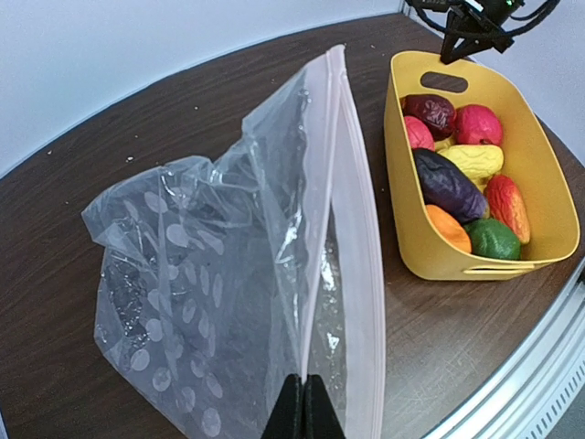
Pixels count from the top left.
Give me the depth of pixel 529,367.
28.6 cm from the camera.
How far would I have to move to get from pixel 106,137 to pixel 520,51 in a straight line?
It comes to 86.5 cm.
For my depth test, please say which of pixel 58,262 and pixel 520,51 is the farther object.
Pixel 520,51, it's more distant.
Now find how far pixel 503,396 is from pixel 108,90.
About 80.4 cm, straight-line.
By how much does the camera's distance to pixel 108,90 exceed its distance to pixel 503,396?
Something like 21.0 cm.
